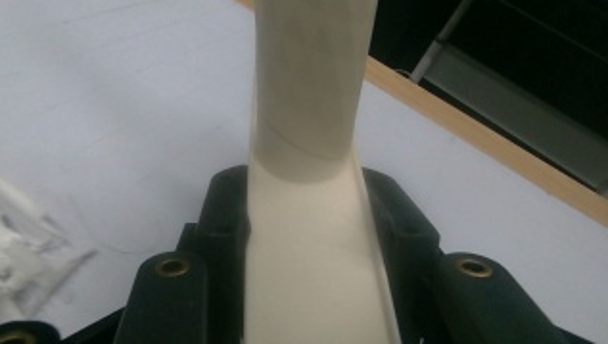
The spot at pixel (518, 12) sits 136.6 centimeters from the camera.
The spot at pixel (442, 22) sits 148.4 centimeters from the camera.
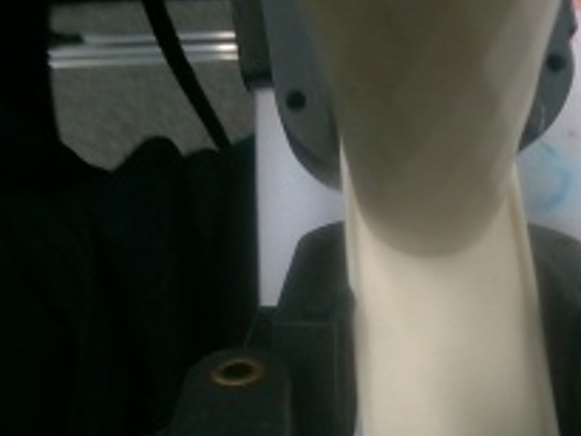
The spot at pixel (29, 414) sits 22.7 centimeters from the camera.
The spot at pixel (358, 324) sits 8.7 centimeters from the camera.
